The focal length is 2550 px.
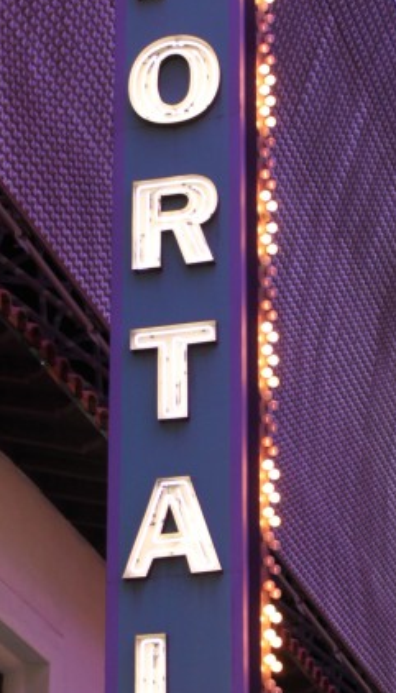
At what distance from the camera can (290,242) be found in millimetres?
19378

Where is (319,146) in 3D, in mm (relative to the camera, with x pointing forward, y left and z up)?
(19538, -923, 1516)

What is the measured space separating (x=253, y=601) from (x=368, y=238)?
8.78 m

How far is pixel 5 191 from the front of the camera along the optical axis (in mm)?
14657

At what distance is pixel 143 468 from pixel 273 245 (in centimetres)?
154

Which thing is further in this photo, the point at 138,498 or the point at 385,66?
the point at 385,66

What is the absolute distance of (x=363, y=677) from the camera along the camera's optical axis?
22687 mm

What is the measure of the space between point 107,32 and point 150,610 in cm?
502

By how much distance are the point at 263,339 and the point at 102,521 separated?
181 inches

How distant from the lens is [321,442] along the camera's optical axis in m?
21.4

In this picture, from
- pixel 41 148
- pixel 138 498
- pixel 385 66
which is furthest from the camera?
pixel 385 66

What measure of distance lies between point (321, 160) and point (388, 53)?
1.17 meters

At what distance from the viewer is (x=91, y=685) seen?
17398 millimetres

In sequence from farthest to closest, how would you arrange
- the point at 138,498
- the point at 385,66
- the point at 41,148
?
the point at 385,66
the point at 41,148
the point at 138,498

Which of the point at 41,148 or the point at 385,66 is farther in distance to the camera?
the point at 385,66

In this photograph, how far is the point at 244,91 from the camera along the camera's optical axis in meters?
13.5

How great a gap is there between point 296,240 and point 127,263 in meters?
6.44

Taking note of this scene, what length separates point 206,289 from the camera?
13100 millimetres

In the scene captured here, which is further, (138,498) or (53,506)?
(53,506)

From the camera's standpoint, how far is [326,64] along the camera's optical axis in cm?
1918

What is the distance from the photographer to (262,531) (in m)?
12.8

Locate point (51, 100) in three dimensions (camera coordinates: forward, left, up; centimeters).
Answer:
(1571, 90, 151)

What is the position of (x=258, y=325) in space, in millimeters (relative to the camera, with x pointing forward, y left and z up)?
(13143, -312, 105)
